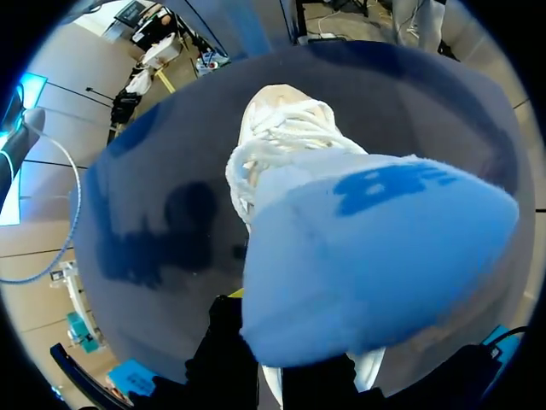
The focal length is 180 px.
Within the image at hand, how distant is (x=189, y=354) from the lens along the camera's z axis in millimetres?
230

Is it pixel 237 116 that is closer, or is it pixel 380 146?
pixel 380 146

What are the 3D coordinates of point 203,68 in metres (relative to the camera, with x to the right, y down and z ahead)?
(-0.364, -0.753, 0.700)

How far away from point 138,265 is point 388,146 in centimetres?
42.0

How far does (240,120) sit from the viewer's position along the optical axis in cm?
20.4

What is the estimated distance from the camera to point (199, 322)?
0.722 ft

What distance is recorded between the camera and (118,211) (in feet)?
0.875

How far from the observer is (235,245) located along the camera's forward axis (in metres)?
0.205

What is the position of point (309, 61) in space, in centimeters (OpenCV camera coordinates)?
(5.2, -20.4, 18.3)

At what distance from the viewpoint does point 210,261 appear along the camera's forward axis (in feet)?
0.698

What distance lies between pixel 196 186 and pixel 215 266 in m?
0.105

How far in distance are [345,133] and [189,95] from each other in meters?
0.240

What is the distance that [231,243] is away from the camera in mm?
206

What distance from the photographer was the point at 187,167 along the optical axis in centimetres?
22.1

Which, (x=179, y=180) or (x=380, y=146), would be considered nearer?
(x=380, y=146)

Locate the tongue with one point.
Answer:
[374,257]

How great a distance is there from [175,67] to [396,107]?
2037 mm

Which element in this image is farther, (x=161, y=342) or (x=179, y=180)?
(x=161, y=342)
